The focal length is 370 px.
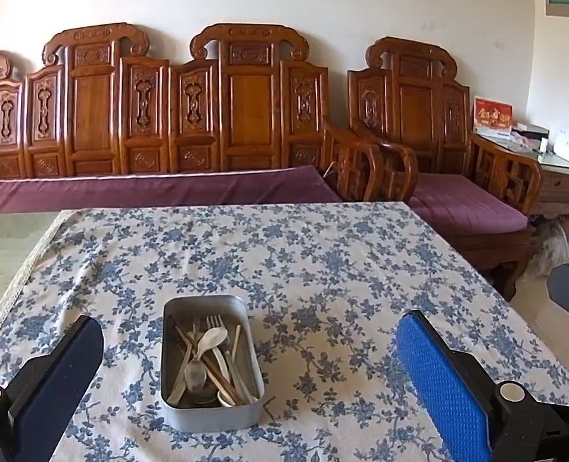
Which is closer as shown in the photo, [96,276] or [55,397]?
[55,397]

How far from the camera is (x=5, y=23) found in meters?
1.161

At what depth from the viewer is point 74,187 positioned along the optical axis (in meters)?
1.311

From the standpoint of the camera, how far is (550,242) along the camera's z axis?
158.5 centimetres

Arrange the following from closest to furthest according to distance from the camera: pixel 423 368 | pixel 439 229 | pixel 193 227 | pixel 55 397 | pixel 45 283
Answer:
pixel 55 397 < pixel 423 368 < pixel 45 283 < pixel 193 227 < pixel 439 229

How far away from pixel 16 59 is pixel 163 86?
79.1 centimetres

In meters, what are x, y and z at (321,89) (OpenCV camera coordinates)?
(0.175, -0.635, 1.558)

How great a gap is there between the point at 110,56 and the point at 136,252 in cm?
110.0

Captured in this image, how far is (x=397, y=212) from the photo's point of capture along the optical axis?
3.307 feet

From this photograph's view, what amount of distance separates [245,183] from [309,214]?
53.8cm

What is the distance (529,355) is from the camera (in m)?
0.515

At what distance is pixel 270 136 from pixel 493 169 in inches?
42.43

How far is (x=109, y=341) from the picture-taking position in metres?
0.503

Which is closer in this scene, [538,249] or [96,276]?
[96,276]

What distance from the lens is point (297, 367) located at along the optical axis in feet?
1.663

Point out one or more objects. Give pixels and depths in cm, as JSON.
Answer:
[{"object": "blue floral tablecloth", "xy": [310, 272], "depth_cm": 72.3}, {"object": "grey metal tin", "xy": [211, 362], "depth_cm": 46.8}]

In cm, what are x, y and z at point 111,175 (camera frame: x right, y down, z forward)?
(-74.2, -23.4, 143.7)

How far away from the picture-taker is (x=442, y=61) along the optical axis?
1609mm
